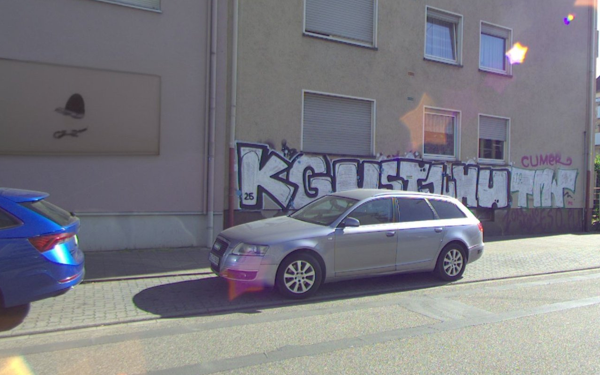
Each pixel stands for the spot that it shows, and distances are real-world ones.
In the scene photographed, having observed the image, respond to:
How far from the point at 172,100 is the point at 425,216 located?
5.76m

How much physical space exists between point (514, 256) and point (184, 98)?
308 inches

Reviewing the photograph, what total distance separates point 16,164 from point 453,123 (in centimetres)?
1064

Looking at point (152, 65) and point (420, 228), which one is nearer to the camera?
point (420, 228)

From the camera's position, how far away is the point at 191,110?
1020cm

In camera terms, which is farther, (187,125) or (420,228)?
(187,125)

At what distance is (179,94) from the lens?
10101 mm

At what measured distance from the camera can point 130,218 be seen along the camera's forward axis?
9.84 m

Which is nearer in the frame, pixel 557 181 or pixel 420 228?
pixel 420 228

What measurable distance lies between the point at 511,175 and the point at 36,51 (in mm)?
12779

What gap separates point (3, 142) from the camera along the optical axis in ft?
29.6

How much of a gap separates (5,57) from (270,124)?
5043 millimetres

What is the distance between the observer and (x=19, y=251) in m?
5.30

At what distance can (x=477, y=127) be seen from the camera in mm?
13693

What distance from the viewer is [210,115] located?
33.7ft

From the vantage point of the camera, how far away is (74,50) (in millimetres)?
9421

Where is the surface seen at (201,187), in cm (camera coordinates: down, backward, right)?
(1, -1031, -208)

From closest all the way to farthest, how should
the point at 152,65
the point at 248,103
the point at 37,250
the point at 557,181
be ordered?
1. the point at 37,250
2. the point at 152,65
3. the point at 248,103
4. the point at 557,181

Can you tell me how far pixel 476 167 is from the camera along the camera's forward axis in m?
13.5

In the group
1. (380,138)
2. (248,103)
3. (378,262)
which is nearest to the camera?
(378,262)

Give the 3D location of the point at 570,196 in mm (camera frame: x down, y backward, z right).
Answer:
(322, -15400, 9650)

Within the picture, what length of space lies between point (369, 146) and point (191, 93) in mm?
4628

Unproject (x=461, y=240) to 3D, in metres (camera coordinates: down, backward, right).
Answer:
(0.91, -7.90, 2.86)
